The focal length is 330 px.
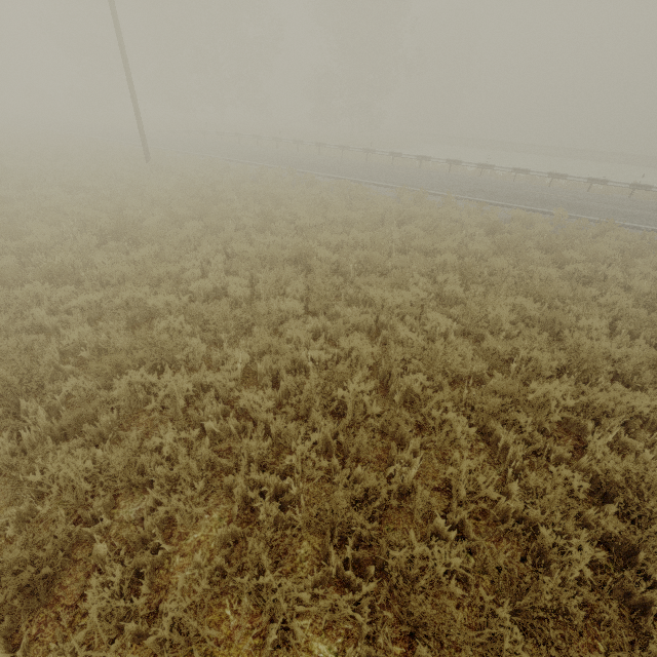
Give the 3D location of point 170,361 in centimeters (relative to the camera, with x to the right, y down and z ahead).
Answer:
(-242, 51, 504)

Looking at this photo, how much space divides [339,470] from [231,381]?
6.34 ft

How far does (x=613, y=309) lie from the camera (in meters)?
6.95

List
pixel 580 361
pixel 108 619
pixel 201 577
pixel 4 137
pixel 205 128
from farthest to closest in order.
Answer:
pixel 205 128, pixel 4 137, pixel 580 361, pixel 201 577, pixel 108 619

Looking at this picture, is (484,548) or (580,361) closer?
(484,548)

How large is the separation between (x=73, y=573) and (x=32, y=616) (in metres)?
0.33

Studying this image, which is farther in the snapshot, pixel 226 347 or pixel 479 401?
pixel 226 347

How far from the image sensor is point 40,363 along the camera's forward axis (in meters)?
4.52

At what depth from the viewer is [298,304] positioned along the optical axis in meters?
6.20

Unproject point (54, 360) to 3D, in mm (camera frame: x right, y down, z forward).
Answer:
(-3862, 456, 4637)

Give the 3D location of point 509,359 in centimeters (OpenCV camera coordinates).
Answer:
(325, 56, 589)

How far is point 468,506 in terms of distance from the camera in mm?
3447

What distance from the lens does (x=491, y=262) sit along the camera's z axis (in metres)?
8.57

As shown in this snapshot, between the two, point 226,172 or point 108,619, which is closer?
point 108,619

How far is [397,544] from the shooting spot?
3.16m

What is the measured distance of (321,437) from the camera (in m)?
3.90

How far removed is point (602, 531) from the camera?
3.22 m

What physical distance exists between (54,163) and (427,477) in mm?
19275

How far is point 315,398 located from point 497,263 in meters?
6.52

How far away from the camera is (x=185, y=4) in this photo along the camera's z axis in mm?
33812

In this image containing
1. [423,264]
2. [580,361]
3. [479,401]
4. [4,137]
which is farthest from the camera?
[4,137]
